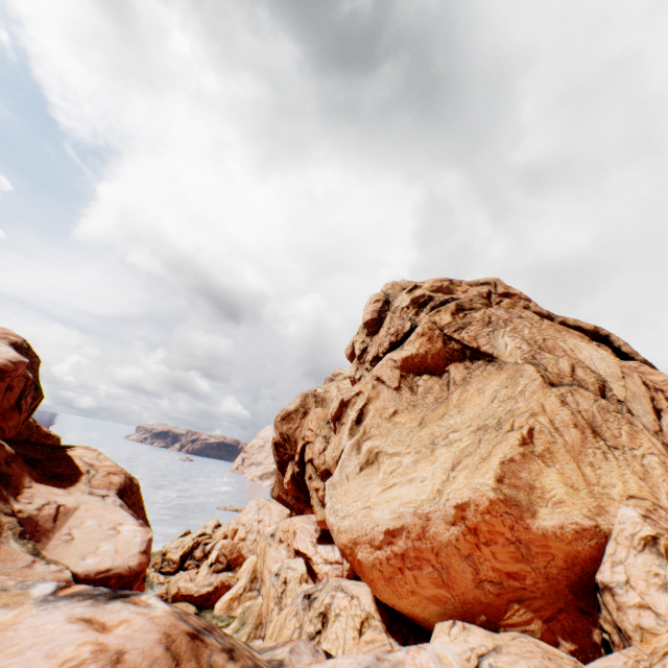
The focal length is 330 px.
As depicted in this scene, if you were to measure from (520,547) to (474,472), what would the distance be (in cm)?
305

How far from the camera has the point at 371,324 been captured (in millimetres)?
28359

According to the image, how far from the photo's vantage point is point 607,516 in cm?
1363

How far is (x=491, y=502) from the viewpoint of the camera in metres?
13.3

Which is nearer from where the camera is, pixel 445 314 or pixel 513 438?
pixel 513 438

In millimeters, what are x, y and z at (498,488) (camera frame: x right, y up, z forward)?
(6687, -6305, 13586)

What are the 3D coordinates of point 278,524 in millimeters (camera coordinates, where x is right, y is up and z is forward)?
(-6870, -23436, 41094)

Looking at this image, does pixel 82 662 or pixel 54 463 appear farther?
pixel 54 463

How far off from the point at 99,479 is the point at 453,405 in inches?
962

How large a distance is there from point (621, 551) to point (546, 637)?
169 inches

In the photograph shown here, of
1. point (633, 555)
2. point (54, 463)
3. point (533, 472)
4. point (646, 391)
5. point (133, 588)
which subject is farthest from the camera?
point (54, 463)

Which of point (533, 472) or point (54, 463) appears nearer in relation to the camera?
point (533, 472)

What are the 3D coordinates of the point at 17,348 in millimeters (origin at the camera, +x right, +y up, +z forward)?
(-26260, -1168, 27688)

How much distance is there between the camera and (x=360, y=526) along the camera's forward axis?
47.2 feet

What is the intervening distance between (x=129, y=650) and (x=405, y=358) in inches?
847

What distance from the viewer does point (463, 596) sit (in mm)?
13508

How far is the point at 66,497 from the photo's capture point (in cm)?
1973

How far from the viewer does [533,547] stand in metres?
13.2

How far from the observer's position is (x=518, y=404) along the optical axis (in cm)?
1791

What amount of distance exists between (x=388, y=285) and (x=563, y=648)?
26659mm

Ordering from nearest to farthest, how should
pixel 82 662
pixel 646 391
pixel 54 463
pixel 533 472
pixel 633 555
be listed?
pixel 82 662 → pixel 633 555 → pixel 533 472 → pixel 646 391 → pixel 54 463

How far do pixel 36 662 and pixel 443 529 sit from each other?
14.0 meters

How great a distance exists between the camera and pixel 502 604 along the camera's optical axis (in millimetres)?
13211
